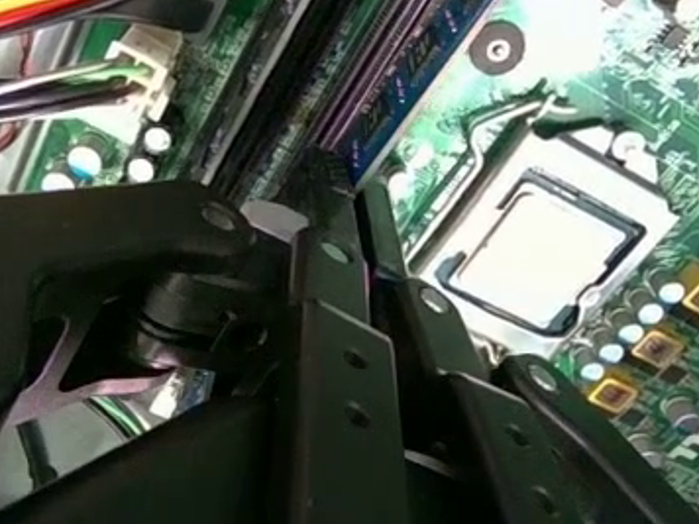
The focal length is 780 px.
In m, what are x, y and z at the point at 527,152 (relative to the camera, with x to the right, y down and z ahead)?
(0.040, -0.025, 0.181)

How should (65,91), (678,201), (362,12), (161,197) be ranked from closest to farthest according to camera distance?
1. (161,197)
2. (65,91)
3. (362,12)
4. (678,201)

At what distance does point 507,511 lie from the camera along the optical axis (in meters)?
0.085

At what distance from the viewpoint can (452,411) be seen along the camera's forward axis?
0.345 ft

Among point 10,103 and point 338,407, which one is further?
point 10,103

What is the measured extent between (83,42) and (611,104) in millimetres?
119

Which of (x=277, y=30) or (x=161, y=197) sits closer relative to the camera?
(x=161, y=197)

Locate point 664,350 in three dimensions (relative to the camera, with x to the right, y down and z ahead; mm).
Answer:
(82, 23, 211)

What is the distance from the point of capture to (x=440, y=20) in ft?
0.542

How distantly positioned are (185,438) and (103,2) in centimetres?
7.5

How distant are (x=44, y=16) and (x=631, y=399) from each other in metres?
0.178

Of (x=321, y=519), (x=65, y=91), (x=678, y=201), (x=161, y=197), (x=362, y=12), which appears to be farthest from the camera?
(x=678, y=201)

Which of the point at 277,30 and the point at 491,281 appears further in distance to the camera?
the point at 491,281

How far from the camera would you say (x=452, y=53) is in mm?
165

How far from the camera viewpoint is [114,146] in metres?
0.175

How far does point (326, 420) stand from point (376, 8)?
10.6 cm

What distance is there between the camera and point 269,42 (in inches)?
5.94

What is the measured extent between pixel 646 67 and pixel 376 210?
0.230 ft

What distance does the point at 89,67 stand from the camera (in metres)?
0.138

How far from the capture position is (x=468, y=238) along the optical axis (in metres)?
0.192

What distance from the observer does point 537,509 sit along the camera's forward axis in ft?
0.288

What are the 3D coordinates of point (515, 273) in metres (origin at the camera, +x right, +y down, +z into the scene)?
(0.041, 0.003, 0.198)

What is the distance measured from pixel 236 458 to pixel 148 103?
0.094 meters
